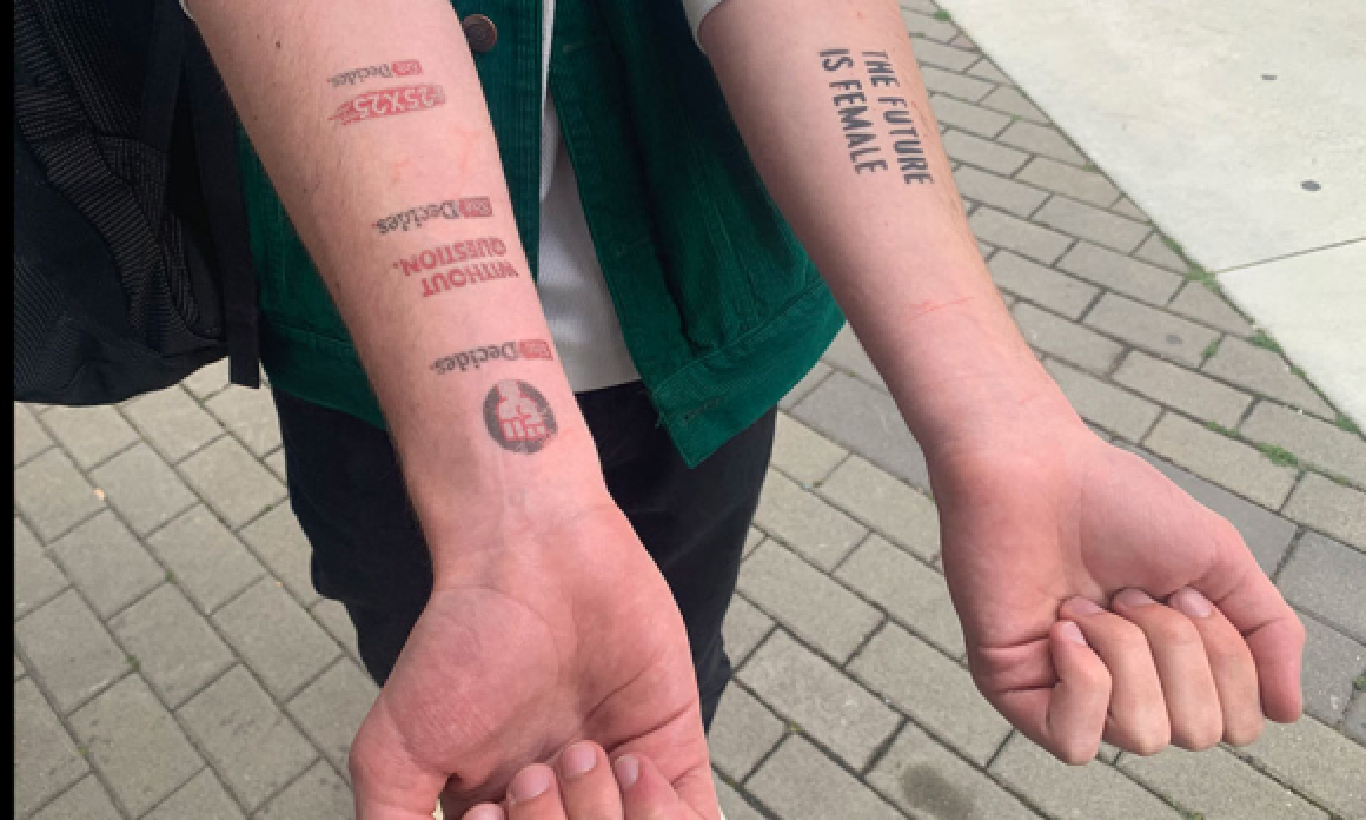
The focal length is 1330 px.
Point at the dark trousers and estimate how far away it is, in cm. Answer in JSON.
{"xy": [637, 481], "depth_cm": 106.3}
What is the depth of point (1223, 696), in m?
0.835
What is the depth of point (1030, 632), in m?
0.863
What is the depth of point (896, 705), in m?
1.593
